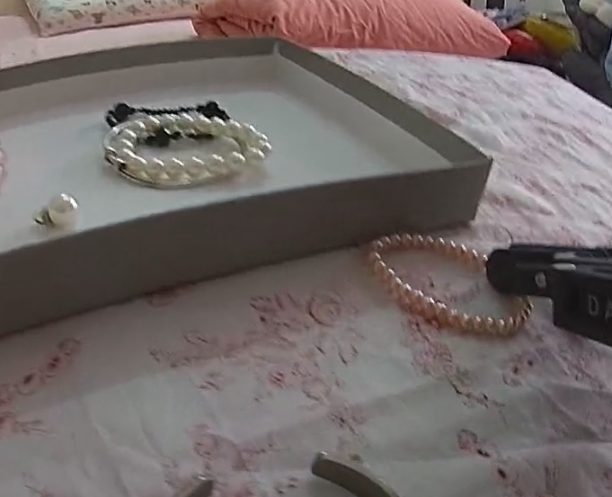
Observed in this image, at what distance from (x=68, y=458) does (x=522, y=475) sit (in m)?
0.135

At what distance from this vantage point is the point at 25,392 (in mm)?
147

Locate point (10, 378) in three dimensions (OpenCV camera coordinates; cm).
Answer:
(-9.2, 3.7, 15.0)

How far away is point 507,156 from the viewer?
13.89 inches

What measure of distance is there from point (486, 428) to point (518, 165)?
0.226m

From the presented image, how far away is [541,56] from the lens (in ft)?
7.008

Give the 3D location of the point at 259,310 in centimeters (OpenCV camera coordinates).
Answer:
(-1.6, 2.1, 19.1)

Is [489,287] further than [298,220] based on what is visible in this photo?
Yes

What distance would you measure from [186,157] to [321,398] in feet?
0.522

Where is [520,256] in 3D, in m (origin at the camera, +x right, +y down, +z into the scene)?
(0.085, 0.000, 0.208)

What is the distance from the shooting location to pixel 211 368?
16.6 cm

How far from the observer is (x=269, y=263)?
0.210m

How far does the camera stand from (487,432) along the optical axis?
16.2 cm

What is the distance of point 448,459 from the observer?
0.499ft

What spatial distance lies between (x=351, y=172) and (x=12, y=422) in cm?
20.3

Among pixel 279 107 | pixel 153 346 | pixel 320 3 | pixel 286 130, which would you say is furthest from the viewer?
pixel 320 3

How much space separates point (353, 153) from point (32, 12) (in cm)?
175.4

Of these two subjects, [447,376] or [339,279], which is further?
[339,279]

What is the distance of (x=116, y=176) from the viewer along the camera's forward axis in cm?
25.3

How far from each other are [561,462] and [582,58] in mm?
2169

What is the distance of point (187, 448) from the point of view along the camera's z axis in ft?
0.463

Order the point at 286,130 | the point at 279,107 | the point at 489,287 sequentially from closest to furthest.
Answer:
the point at 489,287 → the point at 286,130 → the point at 279,107

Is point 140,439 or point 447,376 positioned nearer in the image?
point 140,439
